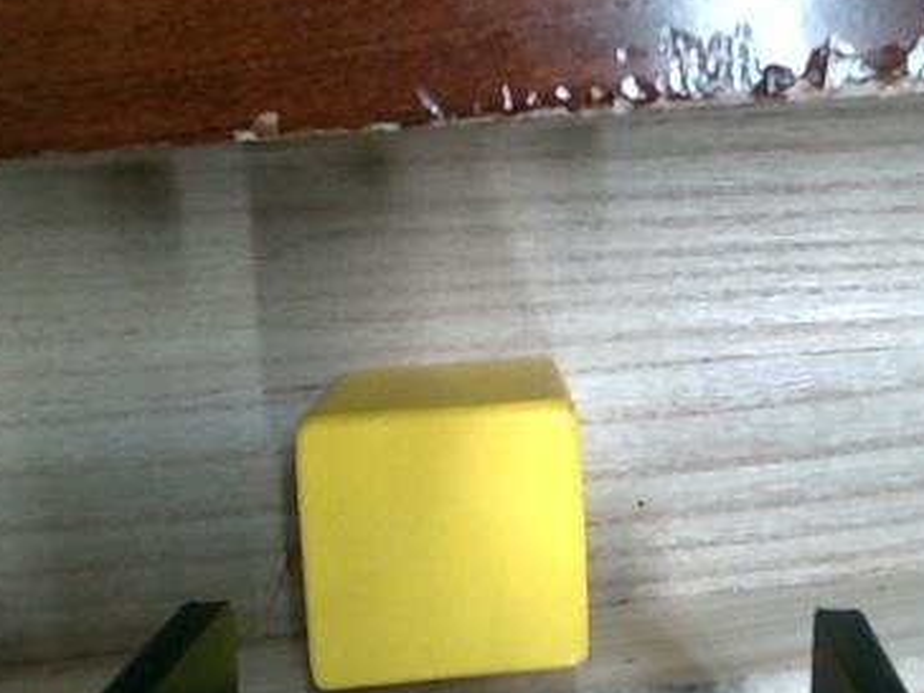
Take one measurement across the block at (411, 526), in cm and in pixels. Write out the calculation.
Physical size ≈ 4.9 cm
Edges: (297, 535), (584, 514)
Apparent size = sqrt((584 - 297)^2 + (535 - 514)^2) = 288 px
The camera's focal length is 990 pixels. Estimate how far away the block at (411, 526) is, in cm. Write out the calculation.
Distance = focal length * physical size / apparent size = 990 * 4.9 / 288 = 16.8 cm
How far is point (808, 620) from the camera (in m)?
0.216
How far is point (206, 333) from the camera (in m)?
0.213
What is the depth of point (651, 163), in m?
0.221
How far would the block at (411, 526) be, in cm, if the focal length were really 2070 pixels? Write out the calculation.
Distance = focal length * physical size / apparent size = 2070 * 4.9 / 288 = 35.2 cm
